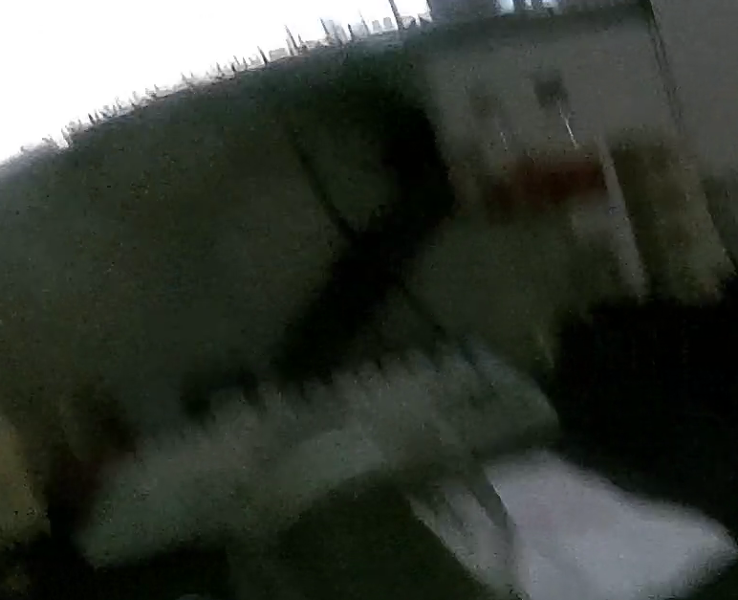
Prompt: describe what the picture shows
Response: A dark, heavily blurred, tilted view with a blown-out white area at top left, murky grey-green shapes across the middle, a dull reddish patch at upper right and a pale shape at the lower right.

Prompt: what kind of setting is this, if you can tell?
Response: too dark and blurry to tell

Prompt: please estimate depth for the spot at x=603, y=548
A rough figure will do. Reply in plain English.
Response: It's roughly 31 cm from the lens.

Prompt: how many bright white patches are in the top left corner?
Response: There is one bright white patch in the top left corner.

